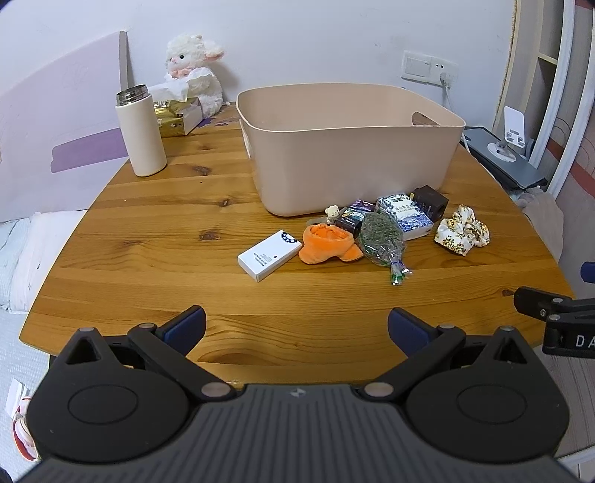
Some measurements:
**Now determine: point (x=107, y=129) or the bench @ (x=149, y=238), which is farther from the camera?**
Point (x=107, y=129)

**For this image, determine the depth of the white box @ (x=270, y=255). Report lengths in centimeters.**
About 27.3 centimeters

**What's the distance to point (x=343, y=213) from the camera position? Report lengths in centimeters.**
About 32.2 centimeters

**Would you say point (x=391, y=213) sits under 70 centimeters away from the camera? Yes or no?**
Yes

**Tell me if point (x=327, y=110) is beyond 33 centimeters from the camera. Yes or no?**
Yes

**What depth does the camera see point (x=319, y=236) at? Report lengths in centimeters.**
About 28.9 centimeters

